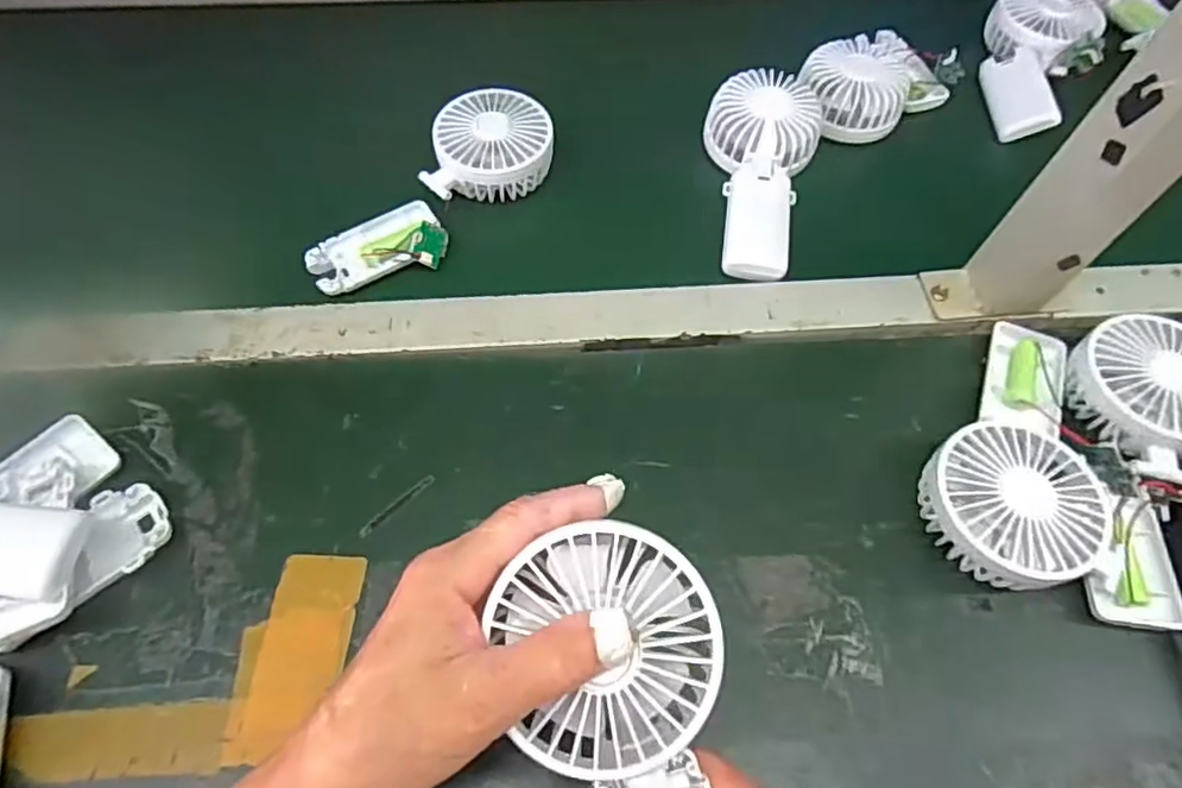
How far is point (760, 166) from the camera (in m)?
0.508
